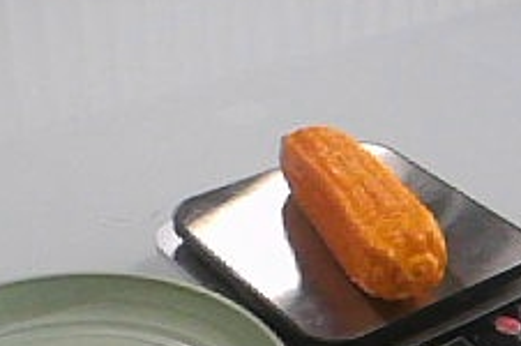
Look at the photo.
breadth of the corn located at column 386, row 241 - 1.8 in
